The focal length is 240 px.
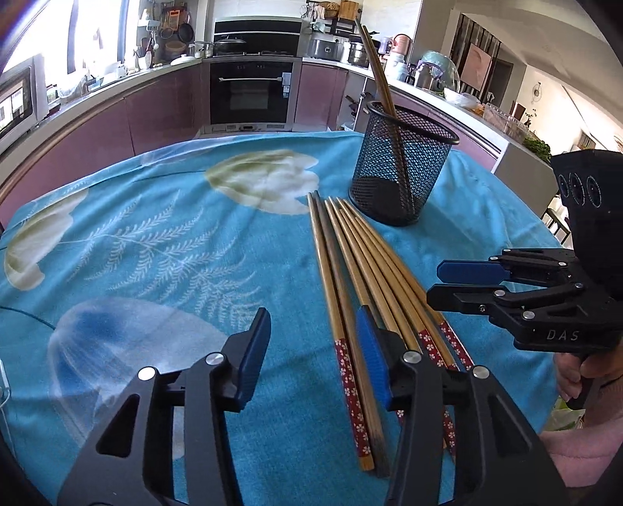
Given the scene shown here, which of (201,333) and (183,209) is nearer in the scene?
(201,333)

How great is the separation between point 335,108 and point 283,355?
7.727ft

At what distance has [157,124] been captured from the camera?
98.5 cm

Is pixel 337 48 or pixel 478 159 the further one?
pixel 337 48

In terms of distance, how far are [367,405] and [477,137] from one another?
837 millimetres

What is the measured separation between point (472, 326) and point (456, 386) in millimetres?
120

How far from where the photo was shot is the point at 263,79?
1733 mm

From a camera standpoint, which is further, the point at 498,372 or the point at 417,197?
the point at 417,197

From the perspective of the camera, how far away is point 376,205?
0.216 metres

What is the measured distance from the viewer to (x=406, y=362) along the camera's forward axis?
0.235ft

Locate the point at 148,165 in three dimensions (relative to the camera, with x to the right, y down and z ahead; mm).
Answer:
(-199, -104, 225)

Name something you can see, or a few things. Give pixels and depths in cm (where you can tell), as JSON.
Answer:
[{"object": "mesh cup", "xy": [401, 171]}, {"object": "blue tablecloth", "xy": [156, 241], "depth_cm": 16.3}]

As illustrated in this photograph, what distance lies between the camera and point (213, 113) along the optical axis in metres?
1.886

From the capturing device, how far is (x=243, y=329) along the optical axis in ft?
0.437

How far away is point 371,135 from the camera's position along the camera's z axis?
0.187 metres

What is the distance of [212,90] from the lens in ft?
5.551

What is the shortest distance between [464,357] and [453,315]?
0.037 meters

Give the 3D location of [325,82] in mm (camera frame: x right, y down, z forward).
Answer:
(112, -1599, 1852)
